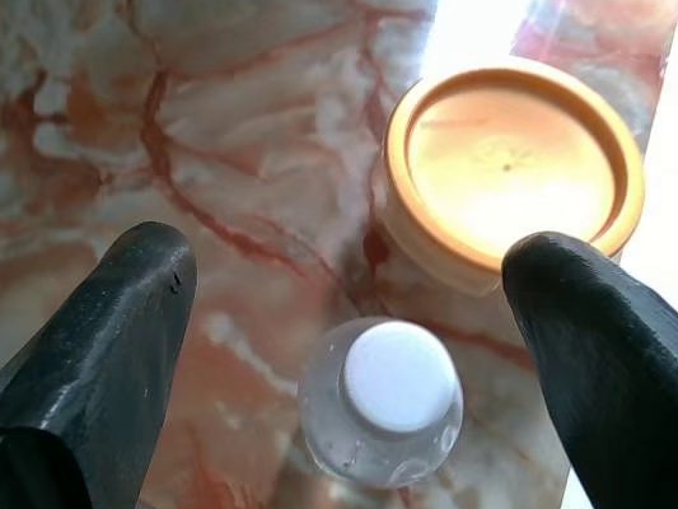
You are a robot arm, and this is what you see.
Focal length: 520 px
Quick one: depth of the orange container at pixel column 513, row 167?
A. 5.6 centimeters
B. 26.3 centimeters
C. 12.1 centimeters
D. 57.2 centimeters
B
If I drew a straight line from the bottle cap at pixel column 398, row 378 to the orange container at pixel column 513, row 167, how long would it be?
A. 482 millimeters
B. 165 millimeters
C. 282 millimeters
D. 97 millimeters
B
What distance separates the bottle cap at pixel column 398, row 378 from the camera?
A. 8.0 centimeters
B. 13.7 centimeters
B
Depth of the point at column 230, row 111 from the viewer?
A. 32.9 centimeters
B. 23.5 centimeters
A
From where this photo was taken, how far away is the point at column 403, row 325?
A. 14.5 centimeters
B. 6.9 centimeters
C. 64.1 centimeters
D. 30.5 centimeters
A
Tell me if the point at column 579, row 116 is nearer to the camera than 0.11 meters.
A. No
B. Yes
A
